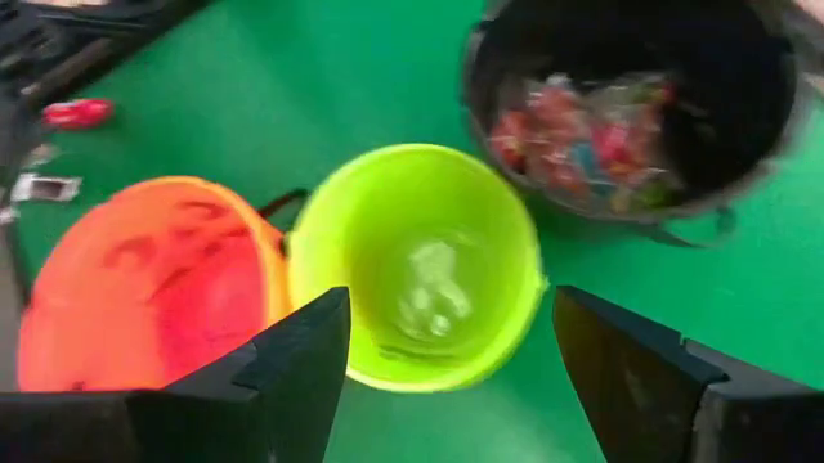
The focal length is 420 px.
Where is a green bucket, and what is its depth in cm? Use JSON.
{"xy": [419, 269], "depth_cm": 35.9}
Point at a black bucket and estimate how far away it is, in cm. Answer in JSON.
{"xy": [632, 104], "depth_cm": 30.8}
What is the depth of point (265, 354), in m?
0.069
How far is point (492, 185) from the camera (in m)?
0.251
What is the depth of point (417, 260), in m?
0.361
